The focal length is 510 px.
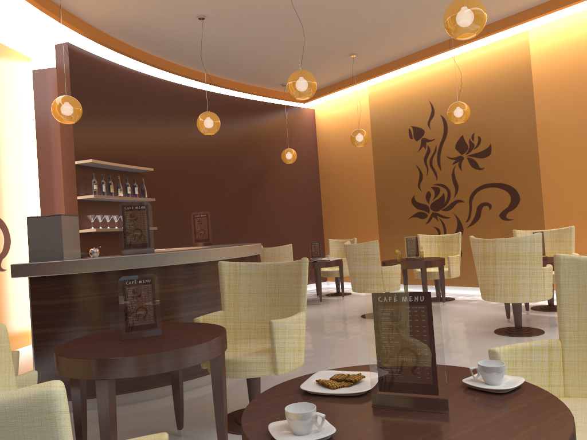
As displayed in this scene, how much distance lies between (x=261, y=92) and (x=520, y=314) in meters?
6.38

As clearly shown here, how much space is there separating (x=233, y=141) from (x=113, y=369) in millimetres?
7416

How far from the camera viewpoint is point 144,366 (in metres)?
2.29

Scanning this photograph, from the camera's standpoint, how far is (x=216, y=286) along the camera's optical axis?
13.8 ft

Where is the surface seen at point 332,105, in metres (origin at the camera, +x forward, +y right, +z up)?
(10.49, 0.81, 2.37)

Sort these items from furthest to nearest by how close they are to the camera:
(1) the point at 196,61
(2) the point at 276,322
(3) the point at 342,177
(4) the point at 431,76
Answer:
(3) the point at 342,177, (4) the point at 431,76, (1) the point at 196,61, (2) the point at 276,322

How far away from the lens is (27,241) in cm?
654

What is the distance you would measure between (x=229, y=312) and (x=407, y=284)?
460 cm

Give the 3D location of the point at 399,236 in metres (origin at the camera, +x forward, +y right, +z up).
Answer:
(9.30, 1.94, -0.31)

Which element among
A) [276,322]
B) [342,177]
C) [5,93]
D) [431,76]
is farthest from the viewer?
[342,177]

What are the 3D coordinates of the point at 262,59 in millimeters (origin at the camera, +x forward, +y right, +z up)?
(8190, -503, 2581)

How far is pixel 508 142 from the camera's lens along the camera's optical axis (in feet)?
25.2

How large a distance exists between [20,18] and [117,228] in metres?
2.72

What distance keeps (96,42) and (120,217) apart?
3743mm

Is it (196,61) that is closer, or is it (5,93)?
(5,93)

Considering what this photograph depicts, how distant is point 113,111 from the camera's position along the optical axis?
7.19 metres

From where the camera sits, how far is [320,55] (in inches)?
322

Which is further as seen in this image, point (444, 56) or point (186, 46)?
point (444, 56)

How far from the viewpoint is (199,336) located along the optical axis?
8.69 ft

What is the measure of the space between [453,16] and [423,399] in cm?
301

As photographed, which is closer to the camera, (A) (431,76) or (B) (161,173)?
(B) (161,173)

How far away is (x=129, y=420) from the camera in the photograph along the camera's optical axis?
3424 millimetres

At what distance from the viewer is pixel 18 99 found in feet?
21.5
